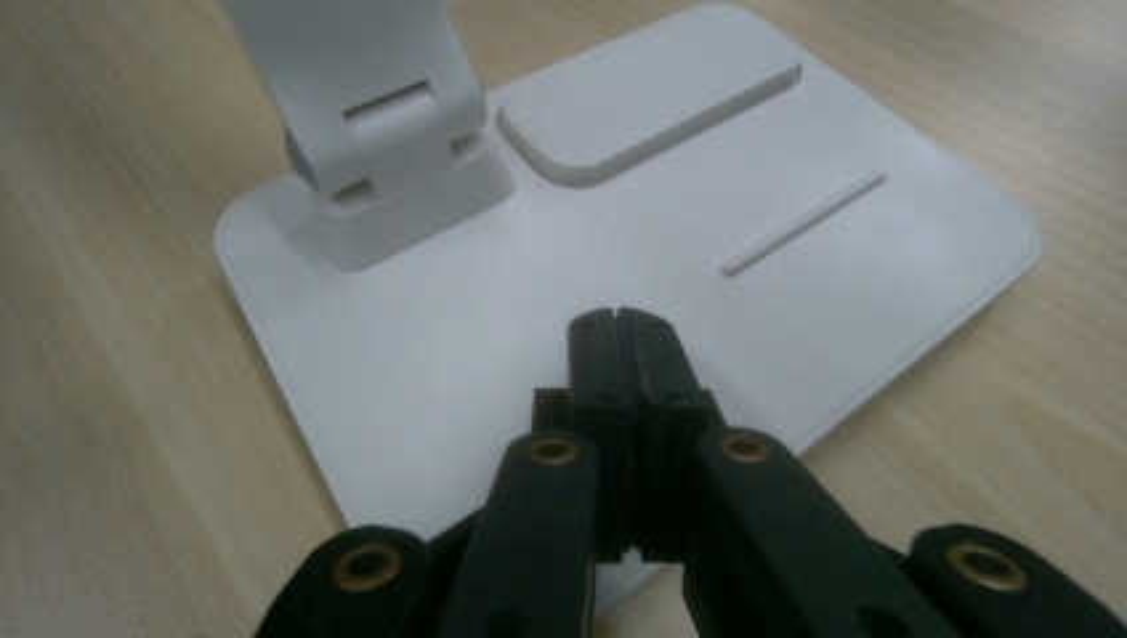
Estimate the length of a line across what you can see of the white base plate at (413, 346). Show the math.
Physical size ~ 17.4 cm
Opposite edges: (275, 372), (980, 177)
Size in the image = sqrt((980 - 275)**2 + (372 - 177)**2) = 731 px
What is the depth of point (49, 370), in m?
0.133
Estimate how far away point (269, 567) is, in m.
0.110
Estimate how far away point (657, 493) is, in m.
0.077
